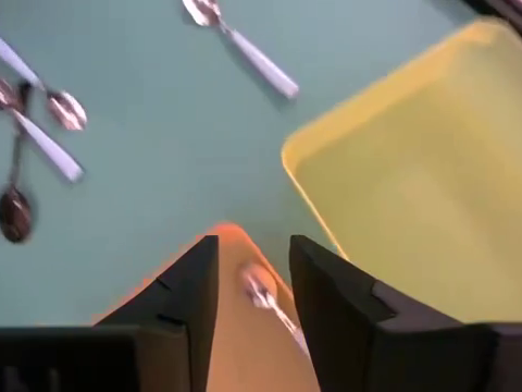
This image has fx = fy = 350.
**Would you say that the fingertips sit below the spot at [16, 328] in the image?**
No

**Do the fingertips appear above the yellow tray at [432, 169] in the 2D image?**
No

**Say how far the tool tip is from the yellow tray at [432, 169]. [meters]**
0.25 meters

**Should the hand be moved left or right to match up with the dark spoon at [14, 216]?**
Left

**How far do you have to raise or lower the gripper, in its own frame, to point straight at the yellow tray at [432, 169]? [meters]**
0.03 meters down

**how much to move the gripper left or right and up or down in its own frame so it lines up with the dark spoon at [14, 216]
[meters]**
0.22 meters left; 0.09 meters down

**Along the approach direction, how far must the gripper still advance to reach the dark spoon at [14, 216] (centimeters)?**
22 centimeters

